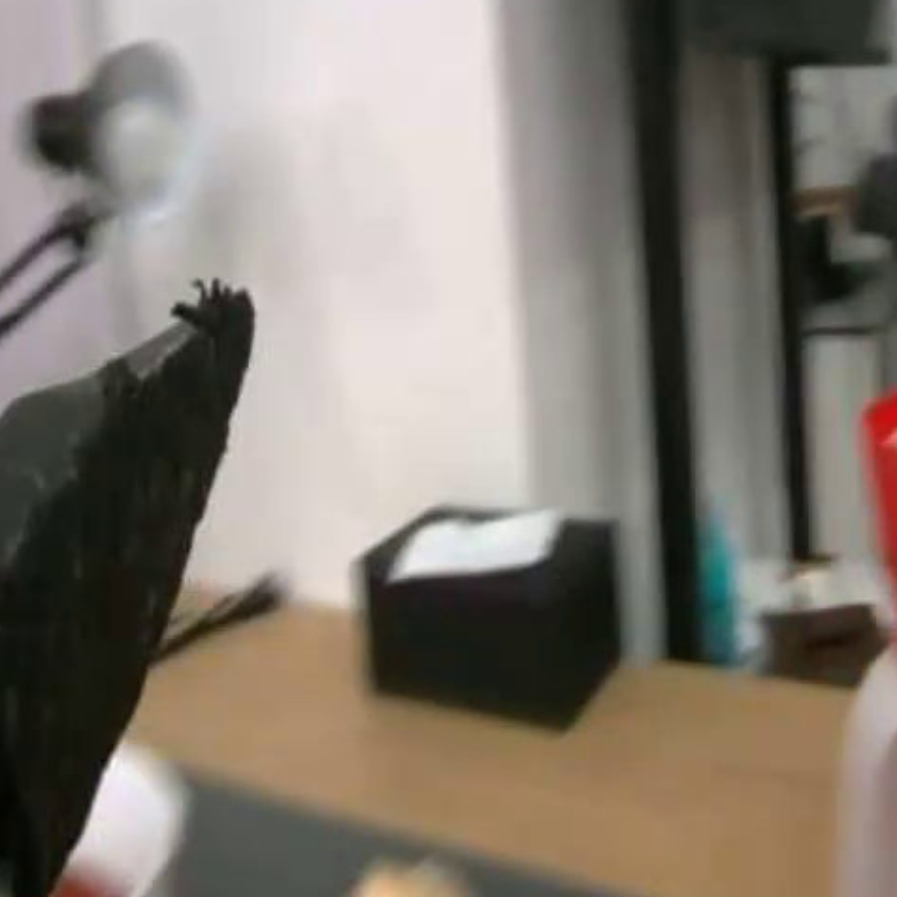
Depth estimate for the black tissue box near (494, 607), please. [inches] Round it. That's 28 inches.
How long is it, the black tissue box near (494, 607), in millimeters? Best guess, 219 millimeters.
